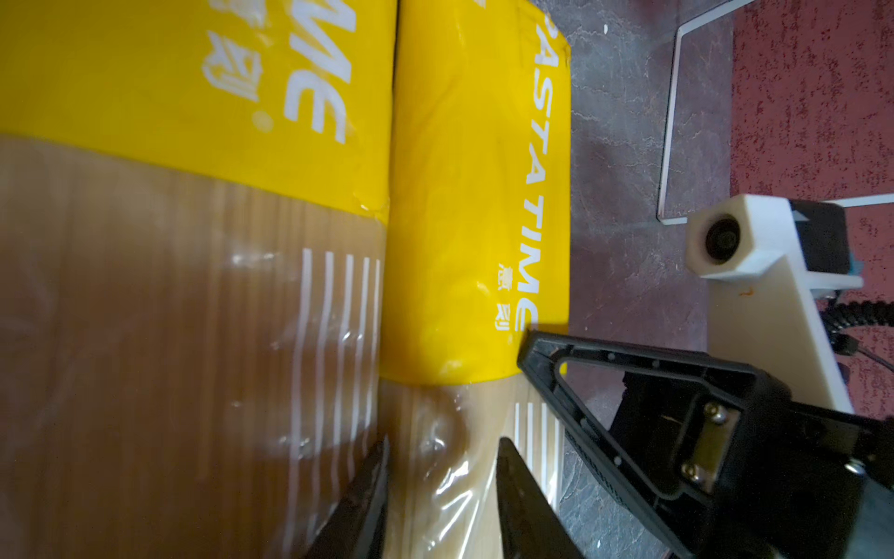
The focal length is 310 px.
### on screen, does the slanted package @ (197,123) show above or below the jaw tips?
above

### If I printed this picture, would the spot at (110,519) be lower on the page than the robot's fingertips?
yes

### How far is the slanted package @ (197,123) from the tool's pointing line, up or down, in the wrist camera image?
up: 8.6 centimetres

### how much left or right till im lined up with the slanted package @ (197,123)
left: 4.6 centimetres

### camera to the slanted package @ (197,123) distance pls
about 5.8 centimetres

